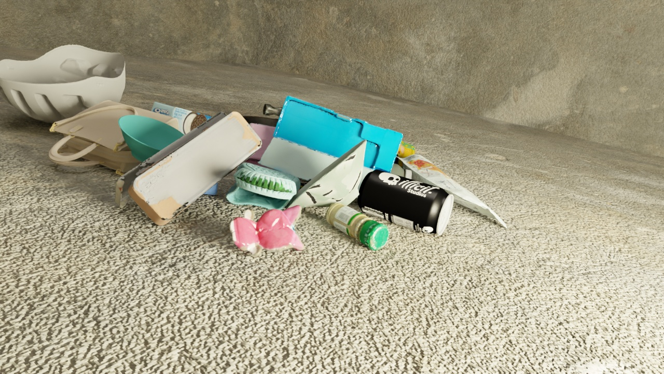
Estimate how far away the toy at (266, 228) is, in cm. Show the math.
Endpoints: (229, 225), (297, 219)
Actual span ≈ 9.1 cm
Apparent span = √((297 - 229)² + (225 - 219)²) = 68 px
Focal length ≈ 480 px
Depth = focal length × actual span / apparent span = 480 × 9.1 / 68 = 64.2 cm
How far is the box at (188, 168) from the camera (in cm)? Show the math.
Endpoints: (120, 207), (239, 112)
Actual span ≈ 22.9 cm
Apparent span = √((239 - 120)² + (207 - 112)²) = 152 px
Depth = focal length × actual span / apparent span = 480 × 22.9 / 152 = 72.3 cm
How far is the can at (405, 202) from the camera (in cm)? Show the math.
Endpoints: (359, 189), (450, 215)
Actual span ≈ 16.0 cm
Apparent span = √((450 - 359)² + (215 - 189)²) = 95 px
Depth = focal length × actual span / apparent span = 480 × 16.0 / 95 = 80.8 cm
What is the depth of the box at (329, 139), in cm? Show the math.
Endpoints: (274, 128), (392, 167)
Actual span ≈ 24.3 cm
Apparent span = √((392 - 274)² + (167 - 128)²) = 124 px
Depth = focal length × actual span / apparent span = 480 × 24.3 / 124 = 94.1 cm
